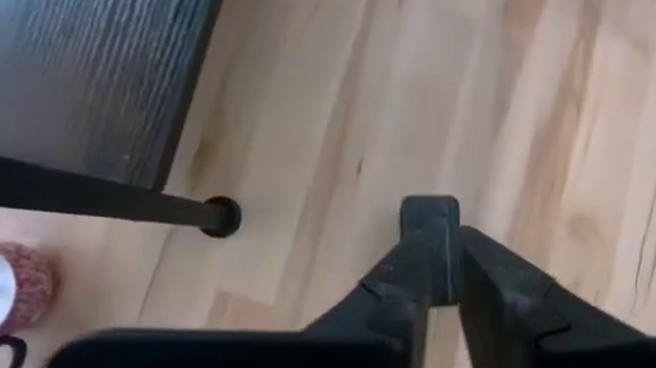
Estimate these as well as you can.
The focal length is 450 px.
the small pinkish pot @ [3, 291] left or right of hand	Left.
gripper advance needed to reach the small pinkish pot @ [3, 291]	5.2 inches.
Tool tip up/down in camera frame to the small pinkish pot @ [3, 291]	Down.
